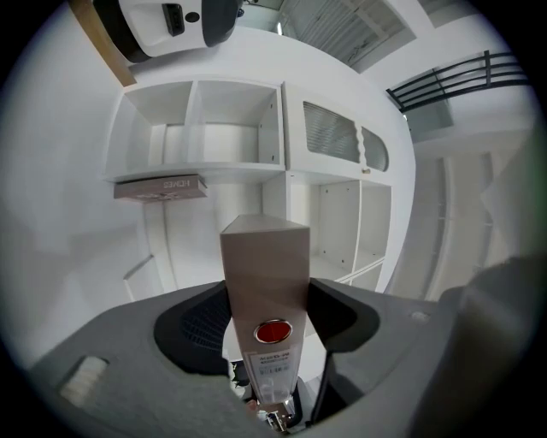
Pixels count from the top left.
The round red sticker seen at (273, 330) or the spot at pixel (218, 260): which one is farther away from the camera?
The spot at pixel (218, 260) is the more distant one.
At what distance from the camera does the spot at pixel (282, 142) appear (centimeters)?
Somewhere near 32.5 centimeters.
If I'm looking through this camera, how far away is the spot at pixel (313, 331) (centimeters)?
Its depth is about 48.3 centimeters.
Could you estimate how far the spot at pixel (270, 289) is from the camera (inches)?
Somewhere near 3.1 inches.
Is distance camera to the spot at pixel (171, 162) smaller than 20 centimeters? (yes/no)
no
